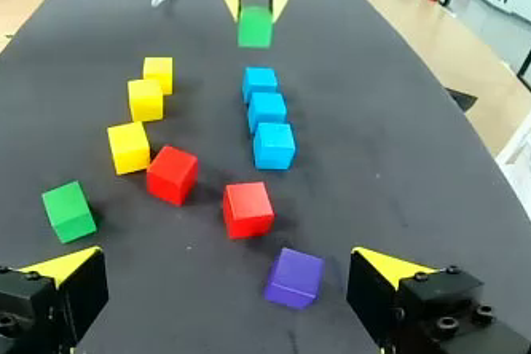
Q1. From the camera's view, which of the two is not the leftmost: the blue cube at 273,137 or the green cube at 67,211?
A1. The blue cube

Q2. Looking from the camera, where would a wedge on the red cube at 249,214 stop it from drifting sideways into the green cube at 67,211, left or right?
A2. Left

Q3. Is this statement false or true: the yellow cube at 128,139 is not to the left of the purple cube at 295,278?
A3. False

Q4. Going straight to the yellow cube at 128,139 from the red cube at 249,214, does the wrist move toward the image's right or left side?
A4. Left

